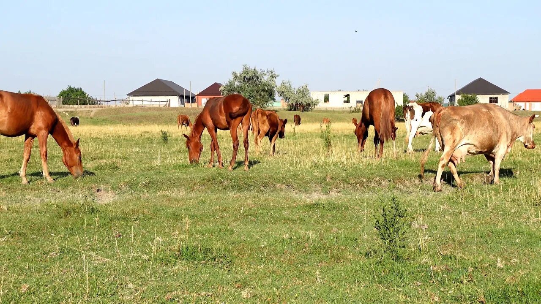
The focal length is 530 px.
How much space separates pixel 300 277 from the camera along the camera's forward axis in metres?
5.56

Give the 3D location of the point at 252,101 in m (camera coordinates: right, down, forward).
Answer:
(-2.24, -6.31, 66.06)

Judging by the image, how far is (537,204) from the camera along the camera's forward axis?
30.1 feet

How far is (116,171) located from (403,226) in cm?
919

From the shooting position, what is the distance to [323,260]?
6.19 meters

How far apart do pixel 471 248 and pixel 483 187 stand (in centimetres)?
472

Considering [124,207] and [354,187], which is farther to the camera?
[354,187]

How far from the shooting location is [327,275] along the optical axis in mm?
5586

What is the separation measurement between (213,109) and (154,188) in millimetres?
3317

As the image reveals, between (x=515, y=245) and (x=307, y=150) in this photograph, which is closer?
(x=515, y=245)

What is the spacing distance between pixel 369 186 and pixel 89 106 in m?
62.0

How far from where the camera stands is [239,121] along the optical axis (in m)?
13.7

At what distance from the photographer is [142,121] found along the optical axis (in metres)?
49.1

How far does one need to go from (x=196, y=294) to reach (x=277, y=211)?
13.2ft

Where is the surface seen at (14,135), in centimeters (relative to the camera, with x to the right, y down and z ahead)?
(-591, -38, 1219)

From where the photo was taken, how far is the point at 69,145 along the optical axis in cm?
1266

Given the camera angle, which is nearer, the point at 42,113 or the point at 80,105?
the point at 42,113

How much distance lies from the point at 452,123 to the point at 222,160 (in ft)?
24.5

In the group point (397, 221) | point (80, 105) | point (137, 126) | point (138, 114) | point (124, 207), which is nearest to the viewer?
point (397, 221)

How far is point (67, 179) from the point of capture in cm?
1240

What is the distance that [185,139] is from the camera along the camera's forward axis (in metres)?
25.9

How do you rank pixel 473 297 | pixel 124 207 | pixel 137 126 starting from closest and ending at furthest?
1. pixel 473 297
2. pixel 124 207
3. pixel 137 126

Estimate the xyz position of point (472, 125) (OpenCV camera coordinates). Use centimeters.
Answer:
(411, -55, 1074)
